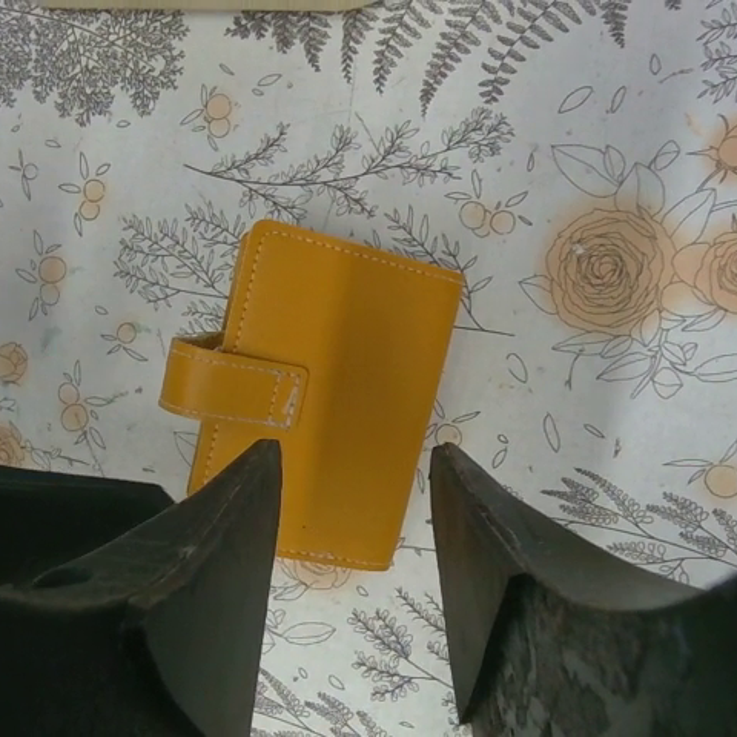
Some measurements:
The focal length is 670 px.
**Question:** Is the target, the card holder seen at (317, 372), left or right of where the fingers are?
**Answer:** left

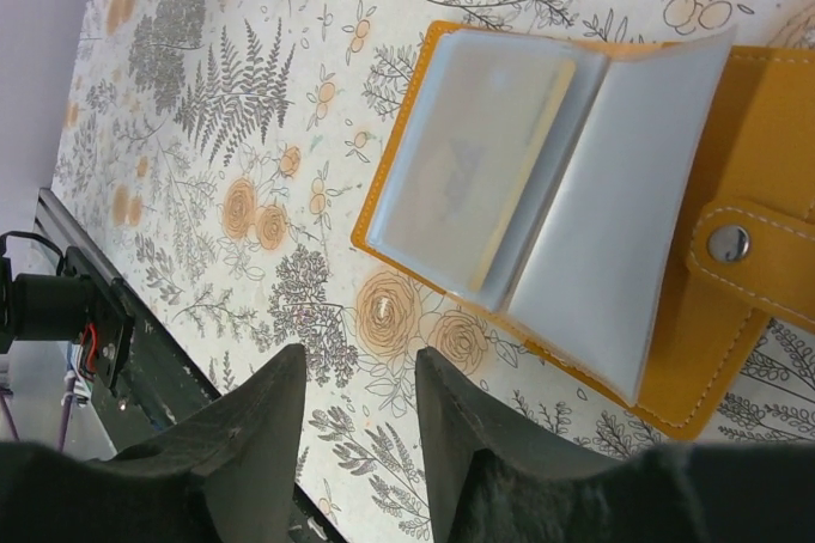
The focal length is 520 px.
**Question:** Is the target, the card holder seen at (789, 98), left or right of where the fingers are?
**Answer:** right

